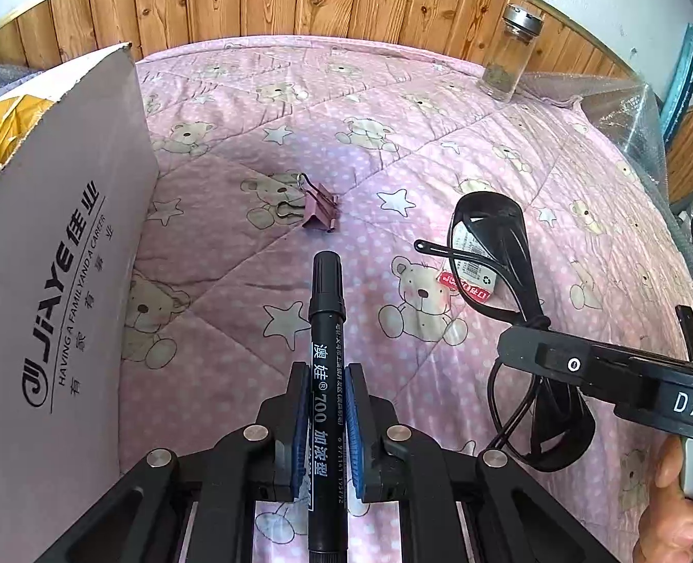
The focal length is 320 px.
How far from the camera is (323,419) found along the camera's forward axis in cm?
10.5

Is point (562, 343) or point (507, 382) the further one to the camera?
point (507, 382)

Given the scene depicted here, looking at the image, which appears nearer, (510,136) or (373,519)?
(373,519)

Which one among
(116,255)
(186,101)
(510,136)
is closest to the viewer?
(116,255)

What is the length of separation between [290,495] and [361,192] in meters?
0.212

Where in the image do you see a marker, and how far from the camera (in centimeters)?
(326, 353), 11.8 centimeters

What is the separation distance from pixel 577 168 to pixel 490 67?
23.6 cm

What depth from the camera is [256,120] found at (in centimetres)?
27.3

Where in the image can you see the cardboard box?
[43, 302]

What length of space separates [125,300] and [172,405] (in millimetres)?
70

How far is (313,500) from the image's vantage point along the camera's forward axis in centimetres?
8.9

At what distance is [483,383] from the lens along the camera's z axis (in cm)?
17.1

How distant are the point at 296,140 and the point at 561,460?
0.297m

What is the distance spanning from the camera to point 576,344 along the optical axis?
0.100 metres

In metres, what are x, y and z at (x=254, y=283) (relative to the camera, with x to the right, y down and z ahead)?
(-0.054, 0.001, 0.182)

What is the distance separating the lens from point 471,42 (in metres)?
0.439

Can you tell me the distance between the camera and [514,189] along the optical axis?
0.925 feet

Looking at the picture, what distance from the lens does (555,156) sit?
0.362 m

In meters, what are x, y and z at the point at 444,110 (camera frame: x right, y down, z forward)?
(0.130, -0.222, 0.353)
